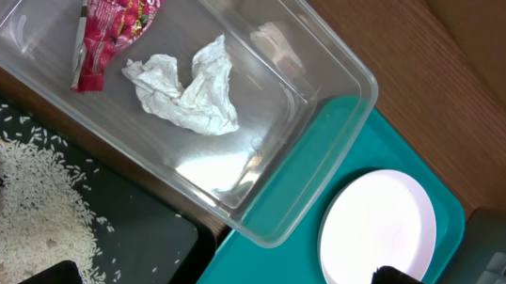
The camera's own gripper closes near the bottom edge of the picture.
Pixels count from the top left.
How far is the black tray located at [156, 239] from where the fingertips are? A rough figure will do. My estimate: 25 centimeters.
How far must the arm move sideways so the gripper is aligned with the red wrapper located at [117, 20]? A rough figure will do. Roughly 10 centimeters to the left for the red wrapper located at [117, 20].
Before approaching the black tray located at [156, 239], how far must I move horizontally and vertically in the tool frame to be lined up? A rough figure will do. The alignment correction needed for the black tray located at [156, 239] in the gripper frame is 8 centimeters to the left and 14 centimeters down.
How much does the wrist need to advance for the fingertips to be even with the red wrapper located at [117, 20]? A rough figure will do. Approximately 24 centimeters.
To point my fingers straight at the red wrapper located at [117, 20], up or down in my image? Up, toward the red wrapper located at [117, 20].
